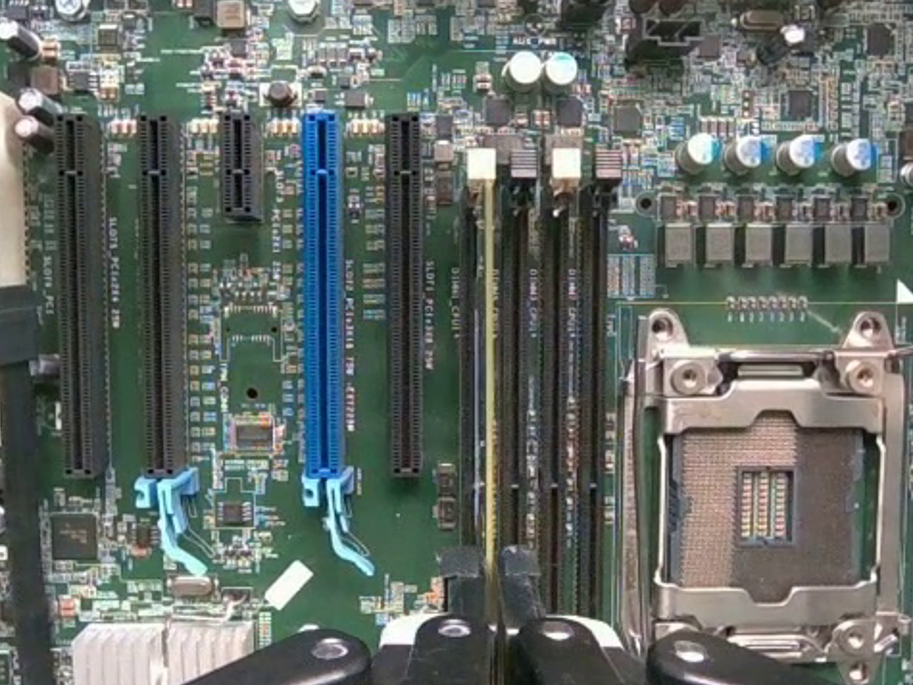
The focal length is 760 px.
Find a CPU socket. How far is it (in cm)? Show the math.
Position in the image: (765, 468)
Endpoints: (637, 497), (902, 499)
Span in pixels = √((902 - 637)² + (499 - 497)²) = 265 px
Physical span ≈ 7.3 cm
Distance from the camera = focal length × physical span / span in pixels = 760 × 7.3 / 265 = 20.9 cm
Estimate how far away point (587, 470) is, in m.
0.20
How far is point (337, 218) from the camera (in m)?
0.19
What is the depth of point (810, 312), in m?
0.20
